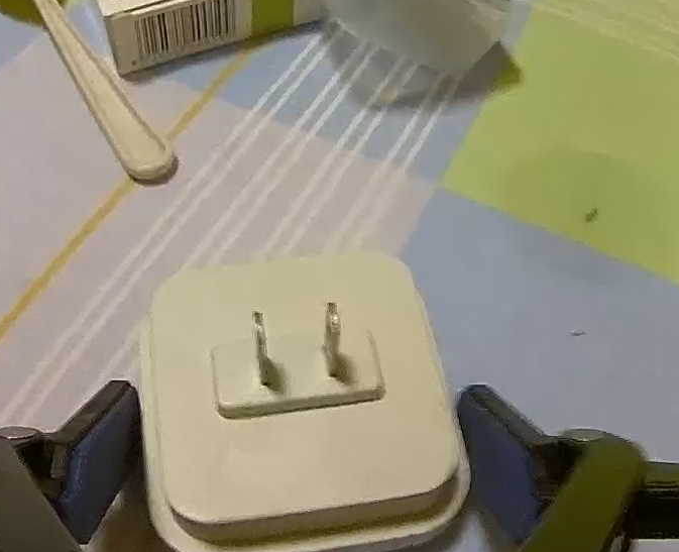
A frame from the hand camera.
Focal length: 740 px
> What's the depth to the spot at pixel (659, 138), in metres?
~0.221 metres
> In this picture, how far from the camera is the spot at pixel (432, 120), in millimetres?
~220 millimetres
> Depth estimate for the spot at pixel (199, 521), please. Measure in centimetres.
~11.7 centimetres
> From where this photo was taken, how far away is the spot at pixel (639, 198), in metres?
~0.208 metres
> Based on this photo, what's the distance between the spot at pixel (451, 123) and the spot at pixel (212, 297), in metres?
~0.108 metres
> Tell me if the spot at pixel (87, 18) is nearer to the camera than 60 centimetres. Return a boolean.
true
